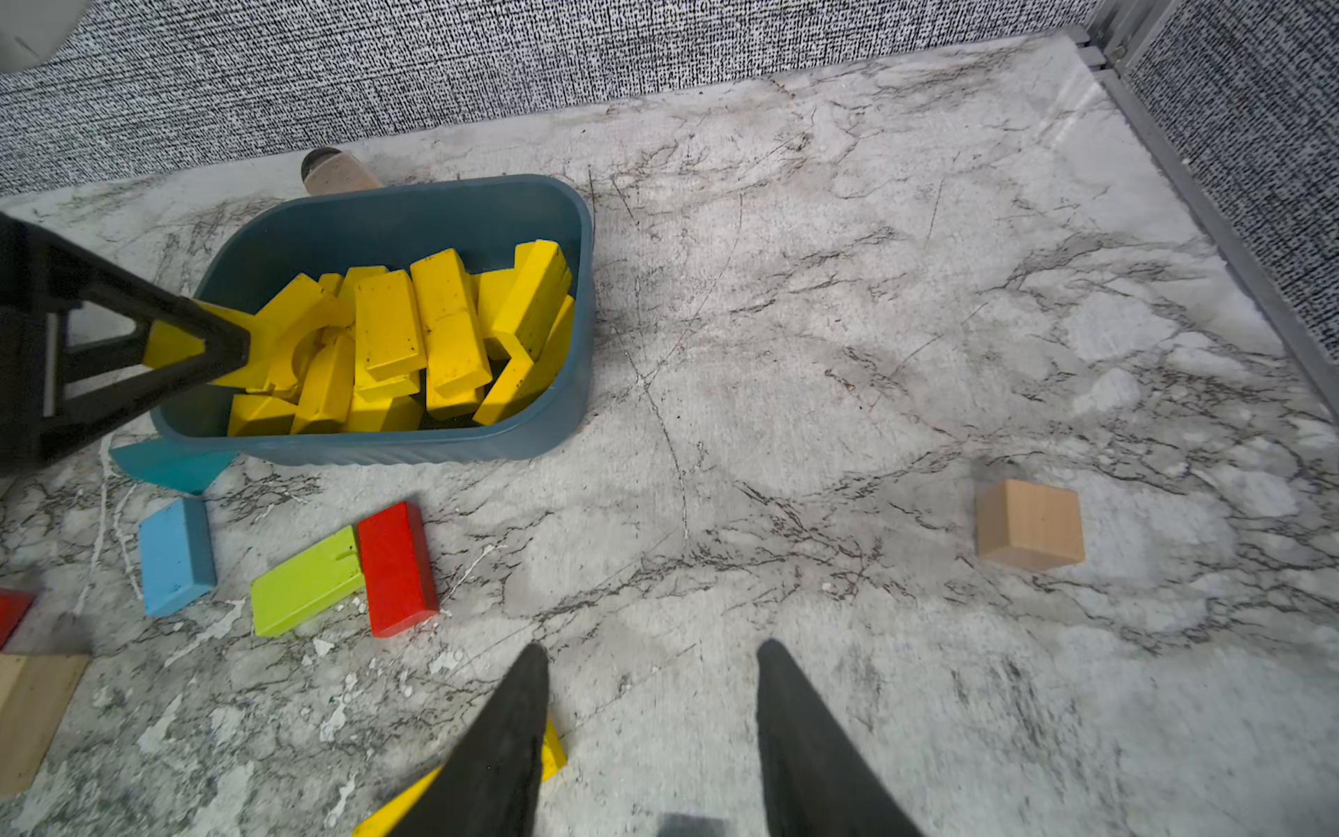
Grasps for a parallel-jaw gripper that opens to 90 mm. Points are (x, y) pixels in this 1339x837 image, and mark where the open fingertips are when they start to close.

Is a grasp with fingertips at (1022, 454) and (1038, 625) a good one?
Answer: Yes

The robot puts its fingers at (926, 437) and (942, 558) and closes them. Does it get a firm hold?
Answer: No

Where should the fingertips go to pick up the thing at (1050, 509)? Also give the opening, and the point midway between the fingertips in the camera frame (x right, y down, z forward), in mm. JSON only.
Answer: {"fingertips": [[1008, 470], [1034, 601]], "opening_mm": 59, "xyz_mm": [180, 58, 228]}

